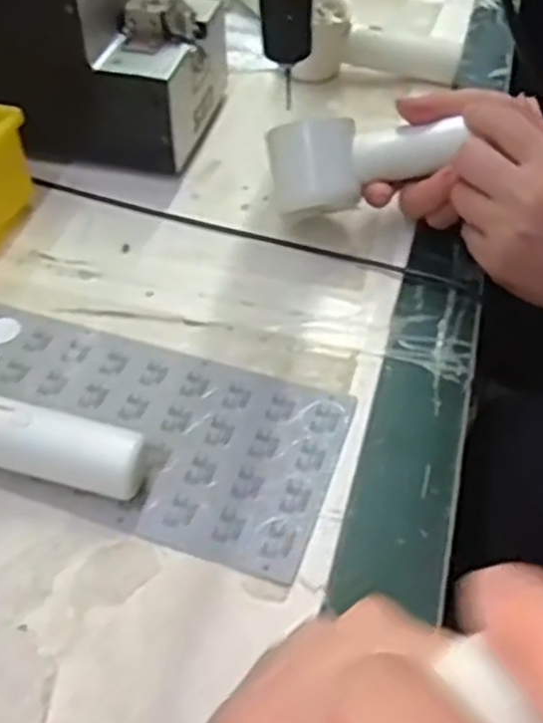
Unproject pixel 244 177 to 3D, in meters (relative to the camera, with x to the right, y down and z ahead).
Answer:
(-0.019, -0.131, 0.565)

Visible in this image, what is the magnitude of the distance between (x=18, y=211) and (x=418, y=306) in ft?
0.896

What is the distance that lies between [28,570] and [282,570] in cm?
11.6

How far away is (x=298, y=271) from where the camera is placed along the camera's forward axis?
499 millimetres

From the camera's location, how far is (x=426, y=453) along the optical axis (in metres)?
0.414

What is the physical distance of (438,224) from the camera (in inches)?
20.01

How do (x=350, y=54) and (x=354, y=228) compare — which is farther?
(x=350, y=54)

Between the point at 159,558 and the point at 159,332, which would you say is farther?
the point at 159,332

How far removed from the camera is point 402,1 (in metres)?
0.774

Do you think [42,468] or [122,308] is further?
[122,308]

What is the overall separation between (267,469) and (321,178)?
194mm

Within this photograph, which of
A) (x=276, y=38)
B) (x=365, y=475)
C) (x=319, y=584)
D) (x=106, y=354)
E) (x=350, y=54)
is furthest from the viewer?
(x=350, y=54)

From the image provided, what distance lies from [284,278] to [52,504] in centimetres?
19.7

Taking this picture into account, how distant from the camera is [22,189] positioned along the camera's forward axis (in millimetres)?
525

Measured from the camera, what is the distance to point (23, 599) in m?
0.362

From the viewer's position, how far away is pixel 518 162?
0.436m

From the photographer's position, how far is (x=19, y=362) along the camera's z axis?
0.453 m

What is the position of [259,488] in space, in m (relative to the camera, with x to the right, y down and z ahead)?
(-0.006, 0.062, 0.399)

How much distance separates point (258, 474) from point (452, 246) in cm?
20.7

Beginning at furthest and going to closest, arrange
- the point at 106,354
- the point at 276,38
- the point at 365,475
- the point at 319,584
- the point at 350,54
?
the point at 350,54 → the point at 276,38 → the point at 106,354 → the point at 365,475 → the point at 319,584

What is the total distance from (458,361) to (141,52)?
11.41 inches

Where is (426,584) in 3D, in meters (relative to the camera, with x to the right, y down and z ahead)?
(0.069, 0.098, 0.362)

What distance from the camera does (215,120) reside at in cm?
61.5
